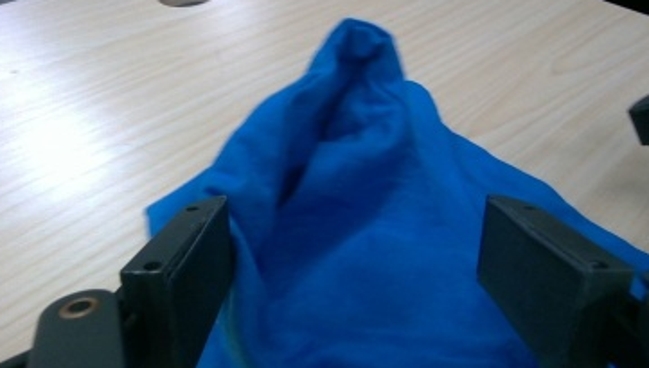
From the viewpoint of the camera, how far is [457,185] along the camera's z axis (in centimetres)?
17.8

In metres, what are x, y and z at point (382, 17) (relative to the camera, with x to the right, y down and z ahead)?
(0.044, -0.128, 0.302)

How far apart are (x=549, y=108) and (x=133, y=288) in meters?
0.240

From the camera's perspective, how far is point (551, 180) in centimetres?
19.2

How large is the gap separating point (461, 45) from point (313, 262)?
0.202m

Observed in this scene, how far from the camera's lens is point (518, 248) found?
0.084 meters

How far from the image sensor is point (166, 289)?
0.213 feet

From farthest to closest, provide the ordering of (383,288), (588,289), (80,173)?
(80,173)
(383,288)
(588,289)

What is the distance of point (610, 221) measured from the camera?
176mm

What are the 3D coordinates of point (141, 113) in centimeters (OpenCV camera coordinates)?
(-10.6, -4.0, 22.6)

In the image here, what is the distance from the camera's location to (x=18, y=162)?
0.201 m

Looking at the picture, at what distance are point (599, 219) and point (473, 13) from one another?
198 mm

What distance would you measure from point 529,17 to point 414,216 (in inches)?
9.03

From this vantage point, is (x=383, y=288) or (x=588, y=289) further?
(x=383, y=288)

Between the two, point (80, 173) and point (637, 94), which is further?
point (637, 94)

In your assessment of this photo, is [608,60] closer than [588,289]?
No

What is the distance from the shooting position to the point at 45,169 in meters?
0.197

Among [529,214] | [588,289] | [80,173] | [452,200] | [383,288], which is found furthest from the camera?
[80,173]

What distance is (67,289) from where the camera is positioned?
15.4 cm

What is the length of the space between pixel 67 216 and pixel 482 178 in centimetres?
19.6

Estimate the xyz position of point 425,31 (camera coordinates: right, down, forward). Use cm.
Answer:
(7.4, -11.2, 28.8)

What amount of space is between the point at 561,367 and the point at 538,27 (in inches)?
11.51

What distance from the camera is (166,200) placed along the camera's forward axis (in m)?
0.176
